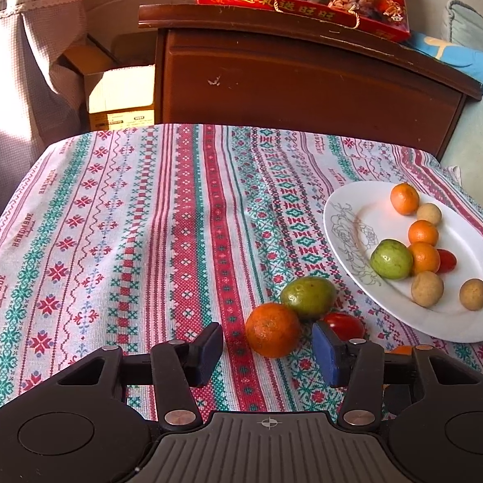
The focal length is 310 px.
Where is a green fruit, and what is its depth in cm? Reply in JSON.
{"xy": [309, 296], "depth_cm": 18.2}
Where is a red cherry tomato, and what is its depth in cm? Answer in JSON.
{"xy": [348, 327], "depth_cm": 17.8}
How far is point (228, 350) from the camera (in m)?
0.170
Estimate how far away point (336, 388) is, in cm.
16.2
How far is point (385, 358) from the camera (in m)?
0.091
